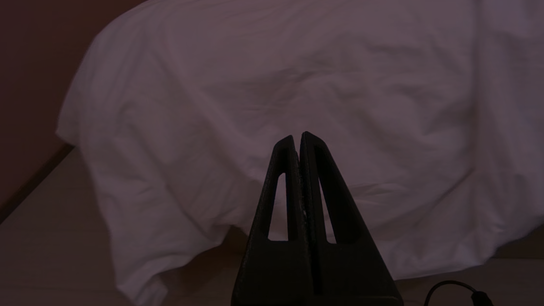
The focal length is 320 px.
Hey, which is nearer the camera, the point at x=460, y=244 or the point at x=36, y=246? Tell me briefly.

Going with the point at x=460, y=244.

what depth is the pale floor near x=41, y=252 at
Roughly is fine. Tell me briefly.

Maybe 96 cm.

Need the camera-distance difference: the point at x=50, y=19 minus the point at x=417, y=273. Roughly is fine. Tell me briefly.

Roughly 88 cm.

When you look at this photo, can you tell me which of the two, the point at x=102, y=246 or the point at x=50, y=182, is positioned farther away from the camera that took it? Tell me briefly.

My answer is the point at x=50, y=182.

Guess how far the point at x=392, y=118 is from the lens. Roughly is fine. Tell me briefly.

The camera is 43 cm from the point at x=392, y=118.

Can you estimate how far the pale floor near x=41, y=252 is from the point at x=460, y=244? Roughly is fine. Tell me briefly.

I get 112 cm.

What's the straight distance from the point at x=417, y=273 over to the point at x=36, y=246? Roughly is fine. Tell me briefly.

110 cm or so.

